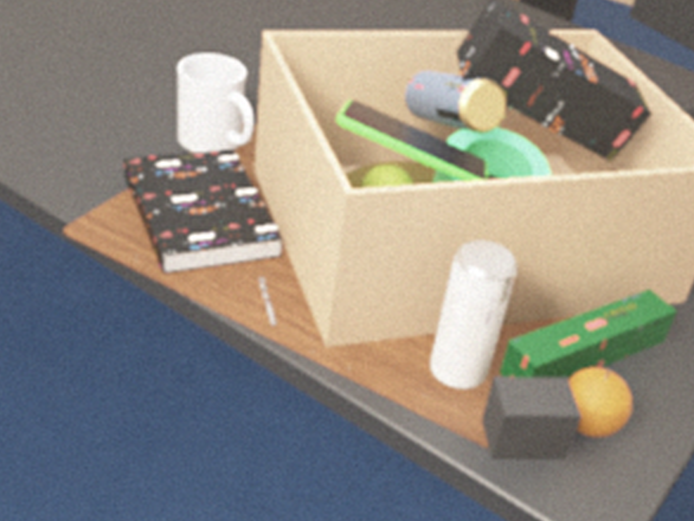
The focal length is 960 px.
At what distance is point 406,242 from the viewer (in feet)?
2.745

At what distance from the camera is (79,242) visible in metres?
0.999

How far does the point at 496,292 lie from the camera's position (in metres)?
0.791

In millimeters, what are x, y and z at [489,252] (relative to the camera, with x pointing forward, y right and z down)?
(805, 120, -7)

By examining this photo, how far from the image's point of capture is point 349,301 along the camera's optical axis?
2.823 feet

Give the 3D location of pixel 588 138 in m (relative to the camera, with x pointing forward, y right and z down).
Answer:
(1.000, 0.255, -0.129)

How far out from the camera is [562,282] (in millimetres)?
929

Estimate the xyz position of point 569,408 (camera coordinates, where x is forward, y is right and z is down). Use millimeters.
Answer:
(779, 184, 122)

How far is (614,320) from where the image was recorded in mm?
897

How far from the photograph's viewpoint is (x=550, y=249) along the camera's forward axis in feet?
2.938

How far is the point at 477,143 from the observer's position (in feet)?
3.245

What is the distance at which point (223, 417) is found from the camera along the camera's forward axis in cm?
181.4

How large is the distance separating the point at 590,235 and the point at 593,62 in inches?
8.36
